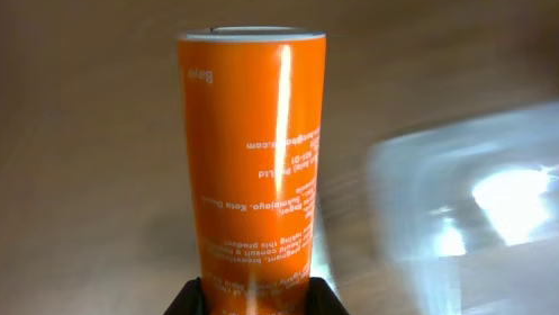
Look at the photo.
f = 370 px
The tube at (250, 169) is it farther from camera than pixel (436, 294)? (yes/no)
no

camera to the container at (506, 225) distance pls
12.7 in

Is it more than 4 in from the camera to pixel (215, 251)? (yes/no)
no

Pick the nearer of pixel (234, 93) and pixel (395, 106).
pixel (234, 93)

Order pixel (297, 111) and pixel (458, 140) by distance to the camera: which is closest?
pixel (297, 111)

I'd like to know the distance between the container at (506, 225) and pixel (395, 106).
5.8 in

